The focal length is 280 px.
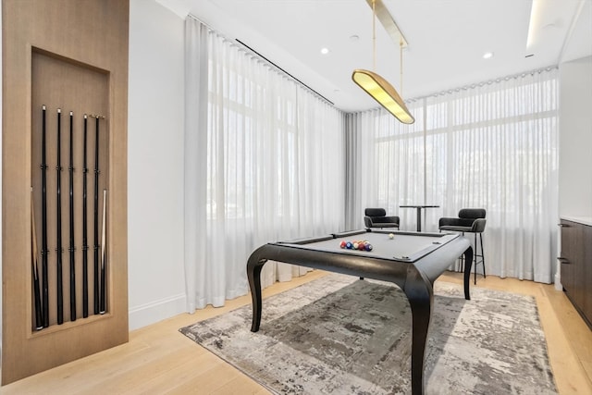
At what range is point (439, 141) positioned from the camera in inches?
187

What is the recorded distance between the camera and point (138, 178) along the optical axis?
8.14 feet

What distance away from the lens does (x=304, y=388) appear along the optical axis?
1612 mm

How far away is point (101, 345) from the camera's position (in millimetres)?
2061

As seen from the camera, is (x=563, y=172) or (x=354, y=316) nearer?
(x=354, y=316)

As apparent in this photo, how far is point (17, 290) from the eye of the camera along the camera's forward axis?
5.65 ft

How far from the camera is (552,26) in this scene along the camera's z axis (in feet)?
9.62

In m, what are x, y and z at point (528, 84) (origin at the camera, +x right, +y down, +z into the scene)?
(3.45, -1.67, 4.08)

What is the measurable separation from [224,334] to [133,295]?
2.93 feet

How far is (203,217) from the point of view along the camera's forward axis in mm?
2906

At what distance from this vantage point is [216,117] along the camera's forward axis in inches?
123

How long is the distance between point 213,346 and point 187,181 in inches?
62.1

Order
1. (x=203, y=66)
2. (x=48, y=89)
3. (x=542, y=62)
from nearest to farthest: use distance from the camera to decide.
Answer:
(x=48, y=89), (x=203, y=66), (x=542, y=62)

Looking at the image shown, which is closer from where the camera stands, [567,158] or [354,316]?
[354,316]

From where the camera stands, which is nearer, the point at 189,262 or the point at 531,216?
the point at 189,262

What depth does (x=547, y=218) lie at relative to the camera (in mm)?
3869

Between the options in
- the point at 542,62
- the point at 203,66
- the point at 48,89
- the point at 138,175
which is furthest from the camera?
the point at 542,62

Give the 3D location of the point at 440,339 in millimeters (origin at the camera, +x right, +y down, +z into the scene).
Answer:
(1151, 1125, 2188)

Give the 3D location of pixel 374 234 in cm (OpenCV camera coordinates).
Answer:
(96, 45, 337)

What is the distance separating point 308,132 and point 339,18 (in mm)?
1995

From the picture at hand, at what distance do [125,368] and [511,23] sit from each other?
4.64 metres

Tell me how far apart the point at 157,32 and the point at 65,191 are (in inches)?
66.8

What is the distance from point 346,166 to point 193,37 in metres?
3.78
